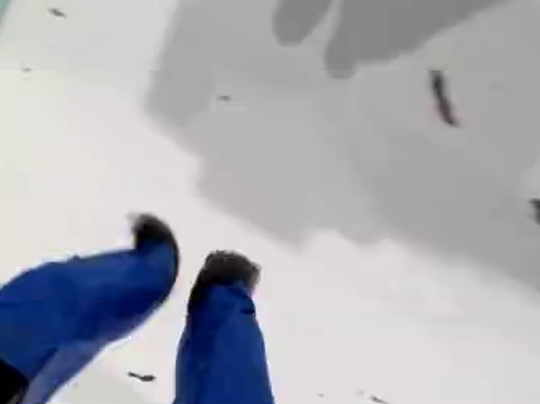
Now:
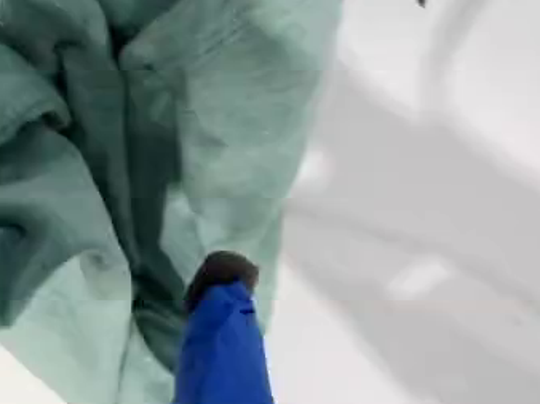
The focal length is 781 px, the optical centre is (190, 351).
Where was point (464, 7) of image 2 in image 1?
out of view
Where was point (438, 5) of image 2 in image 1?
out of view
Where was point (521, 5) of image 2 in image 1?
out of view
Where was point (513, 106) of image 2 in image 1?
out of view
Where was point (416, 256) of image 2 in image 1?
out of view
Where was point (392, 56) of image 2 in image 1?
out of view
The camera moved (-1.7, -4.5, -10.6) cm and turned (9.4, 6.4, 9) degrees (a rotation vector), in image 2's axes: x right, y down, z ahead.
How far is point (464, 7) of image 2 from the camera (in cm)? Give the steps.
Same point in image 1: out of view, so can't triangulate
Depth ≈ 22.1 cm
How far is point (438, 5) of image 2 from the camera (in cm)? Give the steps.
Same point in image 1: out of view, so can't triangulate
Depth ≈ 22.3 cm
